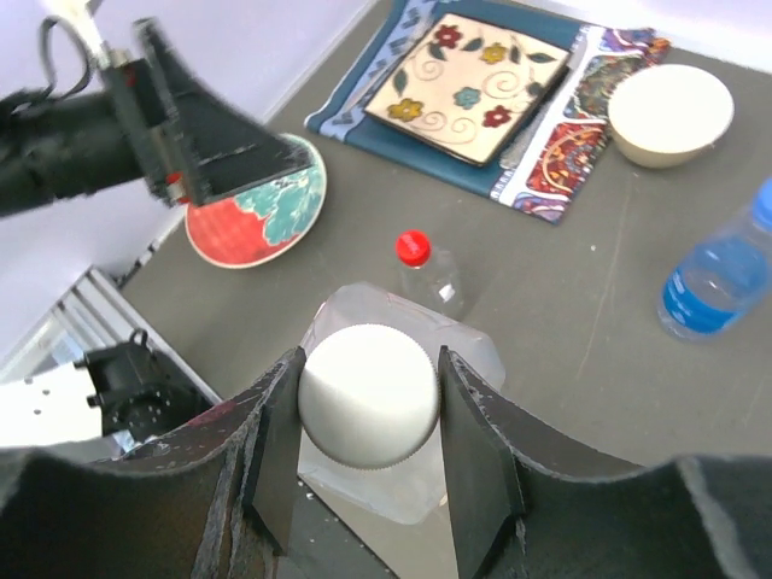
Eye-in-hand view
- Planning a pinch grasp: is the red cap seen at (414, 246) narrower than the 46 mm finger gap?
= Yes
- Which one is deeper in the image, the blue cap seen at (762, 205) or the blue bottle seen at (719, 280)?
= blue bottle
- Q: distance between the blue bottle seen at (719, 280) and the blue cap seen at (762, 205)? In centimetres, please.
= 7.6
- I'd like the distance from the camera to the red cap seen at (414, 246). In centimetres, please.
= 40.7
